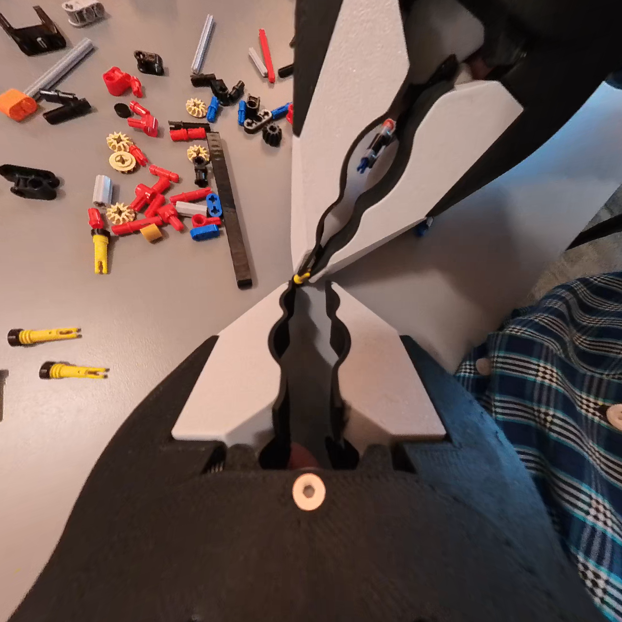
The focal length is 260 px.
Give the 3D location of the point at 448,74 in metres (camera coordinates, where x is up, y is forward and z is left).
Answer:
(0.083, 0.091, -0.048)

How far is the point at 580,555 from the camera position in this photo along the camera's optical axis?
0.084m

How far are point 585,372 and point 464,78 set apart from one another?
137 mm

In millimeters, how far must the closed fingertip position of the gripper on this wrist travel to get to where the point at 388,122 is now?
125

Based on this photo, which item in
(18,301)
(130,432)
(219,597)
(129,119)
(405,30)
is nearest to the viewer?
(219,597)

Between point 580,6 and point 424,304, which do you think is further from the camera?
point 424,304

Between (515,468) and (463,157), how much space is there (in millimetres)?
94

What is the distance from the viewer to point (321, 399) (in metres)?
0.144

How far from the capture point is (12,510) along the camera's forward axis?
4.08 inches

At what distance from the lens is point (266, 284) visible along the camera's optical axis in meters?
0.153

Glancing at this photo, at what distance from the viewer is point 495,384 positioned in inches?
4.89

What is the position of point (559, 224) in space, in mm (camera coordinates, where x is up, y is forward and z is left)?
(76, 232, -221)

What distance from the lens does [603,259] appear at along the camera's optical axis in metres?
1.434

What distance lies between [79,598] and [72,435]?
0.344 ft

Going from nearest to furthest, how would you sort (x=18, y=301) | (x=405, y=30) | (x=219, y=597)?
(x=219, y=597) → (x=405, y=30) → (x=18, y=301)

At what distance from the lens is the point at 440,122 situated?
8.5 centimetres

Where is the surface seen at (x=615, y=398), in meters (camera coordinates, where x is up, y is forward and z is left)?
(-0.037, 0.110, -0.128)

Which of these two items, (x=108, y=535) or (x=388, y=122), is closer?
(x=108, y=535)

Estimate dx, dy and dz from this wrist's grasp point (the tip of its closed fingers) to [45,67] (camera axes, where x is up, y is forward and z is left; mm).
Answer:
(127, 1, 155)

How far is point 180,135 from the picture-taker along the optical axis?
15.8 centimetres

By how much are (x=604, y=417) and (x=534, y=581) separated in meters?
0.111

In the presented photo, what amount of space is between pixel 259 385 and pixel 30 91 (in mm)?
209

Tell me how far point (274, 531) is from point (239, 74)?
0.836 feet

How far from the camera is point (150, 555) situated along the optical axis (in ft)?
0.137

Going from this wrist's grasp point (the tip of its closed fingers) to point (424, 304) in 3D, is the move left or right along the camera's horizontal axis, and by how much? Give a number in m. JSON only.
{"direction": "right", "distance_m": 0.077}

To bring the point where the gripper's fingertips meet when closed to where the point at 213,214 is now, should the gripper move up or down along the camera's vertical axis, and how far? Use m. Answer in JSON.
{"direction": "up", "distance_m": 0.040}

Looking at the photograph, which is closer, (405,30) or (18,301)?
(405,30)
